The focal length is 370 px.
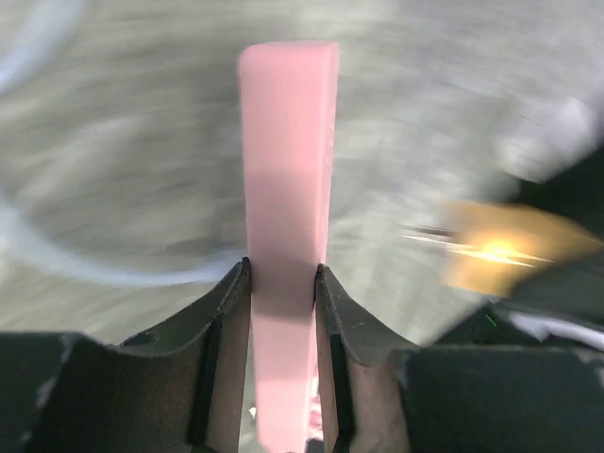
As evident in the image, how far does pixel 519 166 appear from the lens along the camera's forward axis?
455 millimetres

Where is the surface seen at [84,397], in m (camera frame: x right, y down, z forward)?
(-0.024, 0.018, 0.040)

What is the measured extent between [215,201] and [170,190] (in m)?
0.028

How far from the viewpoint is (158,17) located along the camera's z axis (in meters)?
0.173

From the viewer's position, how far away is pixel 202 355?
0.239 feet

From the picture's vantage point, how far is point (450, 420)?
3.0 centimetres

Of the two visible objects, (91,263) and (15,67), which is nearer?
(15,67)

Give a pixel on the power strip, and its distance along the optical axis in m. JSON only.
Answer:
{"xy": [288, 142], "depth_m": 0.113}

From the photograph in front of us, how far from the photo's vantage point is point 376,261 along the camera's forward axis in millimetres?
337

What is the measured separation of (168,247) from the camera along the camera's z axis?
21.3cm

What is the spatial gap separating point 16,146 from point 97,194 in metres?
0.038

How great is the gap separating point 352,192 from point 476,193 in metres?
0.197

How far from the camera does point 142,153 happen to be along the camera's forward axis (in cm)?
18.8

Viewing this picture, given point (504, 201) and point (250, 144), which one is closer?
point (250, 144)

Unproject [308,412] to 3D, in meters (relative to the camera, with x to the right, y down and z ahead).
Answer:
(0.004, 0.093, 0.186)

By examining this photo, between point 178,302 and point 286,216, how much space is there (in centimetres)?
13.4

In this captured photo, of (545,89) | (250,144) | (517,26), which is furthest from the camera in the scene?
(545,89)

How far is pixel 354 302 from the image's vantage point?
10.2 cm

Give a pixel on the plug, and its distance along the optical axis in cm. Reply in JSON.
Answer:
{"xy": [500, 250], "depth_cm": 13.3}
